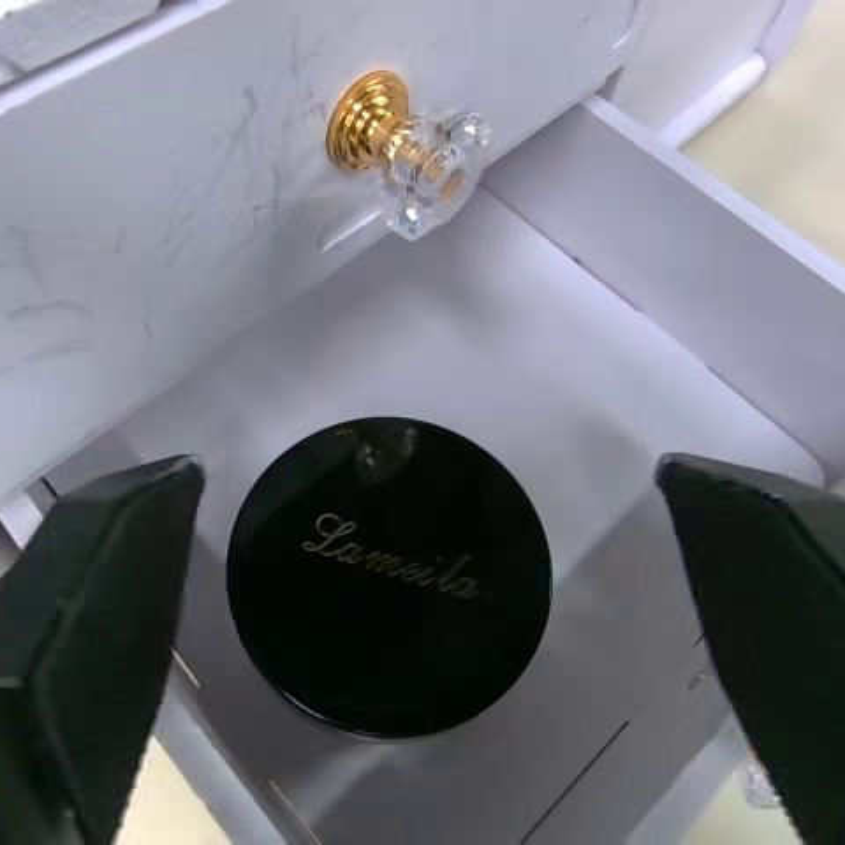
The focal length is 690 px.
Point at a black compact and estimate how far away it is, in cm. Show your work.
Position in the image: (389, 580)
Endpoints: (227, 578), (550, 578)
Size in pixels = 550 - 227 = 323 px
Real size ≈ 5.0 cm
Depth = focal length × real size / size in pixels = 690 × 5.0 / 323 = 10.7 cm
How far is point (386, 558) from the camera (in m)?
0.106
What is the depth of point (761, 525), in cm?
7.4
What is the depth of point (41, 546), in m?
0.069
